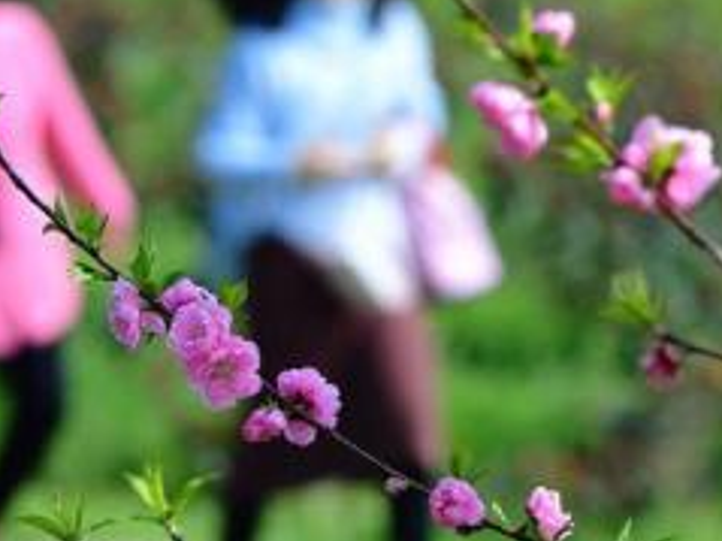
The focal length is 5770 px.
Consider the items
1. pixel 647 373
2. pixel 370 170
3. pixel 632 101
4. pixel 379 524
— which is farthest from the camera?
pixel 632 101

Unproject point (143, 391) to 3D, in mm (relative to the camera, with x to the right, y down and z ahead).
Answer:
(-657, 365, 17467)

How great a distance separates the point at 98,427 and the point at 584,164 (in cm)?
1297

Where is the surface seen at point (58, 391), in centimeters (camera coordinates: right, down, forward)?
(-75, 30, 1430)

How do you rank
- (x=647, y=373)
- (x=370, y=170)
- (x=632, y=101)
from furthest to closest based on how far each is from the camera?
(x=632, y=101) > (x=370, y=170) > (x=647, y=373)

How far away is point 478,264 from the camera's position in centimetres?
1347

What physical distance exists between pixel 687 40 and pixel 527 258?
3.45 m

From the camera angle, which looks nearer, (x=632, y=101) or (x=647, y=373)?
(x=647, y=373)

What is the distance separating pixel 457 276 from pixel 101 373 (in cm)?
442

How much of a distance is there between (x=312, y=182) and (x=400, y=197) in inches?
14.7

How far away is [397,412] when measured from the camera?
43.8 feet

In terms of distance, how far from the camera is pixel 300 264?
43.5ft

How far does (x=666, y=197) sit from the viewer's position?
3.90 m

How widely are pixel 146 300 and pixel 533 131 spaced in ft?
1.14

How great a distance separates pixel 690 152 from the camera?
3.92 meters

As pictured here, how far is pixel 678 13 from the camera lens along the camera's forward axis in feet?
76.7

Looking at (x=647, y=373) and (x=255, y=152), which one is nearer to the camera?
(x=647, y=373)

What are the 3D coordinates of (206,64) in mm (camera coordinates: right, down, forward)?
(-615, -820, 23084)

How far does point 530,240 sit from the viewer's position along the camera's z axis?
19.6 m

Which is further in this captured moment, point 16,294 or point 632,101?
point 632,101

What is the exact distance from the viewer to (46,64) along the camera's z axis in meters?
13.9

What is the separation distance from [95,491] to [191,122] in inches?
226

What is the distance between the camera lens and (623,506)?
15.8 metres
